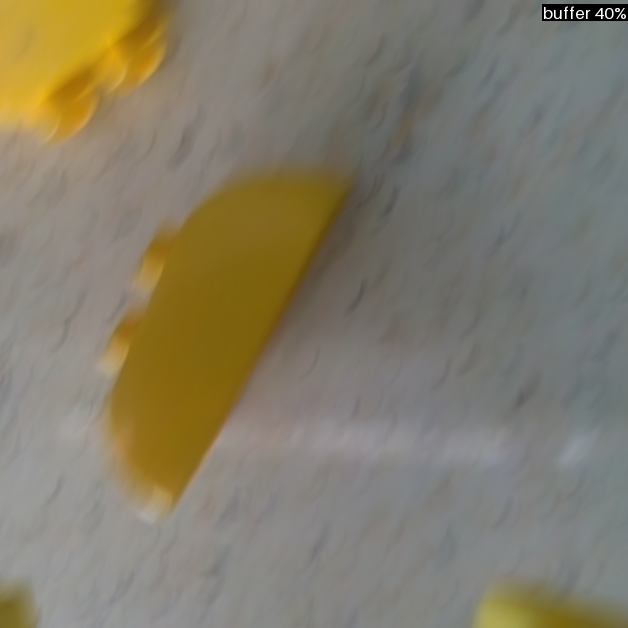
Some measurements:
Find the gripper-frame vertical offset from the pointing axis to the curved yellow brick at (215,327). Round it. 4 centimeters up relative to the gripper axis.
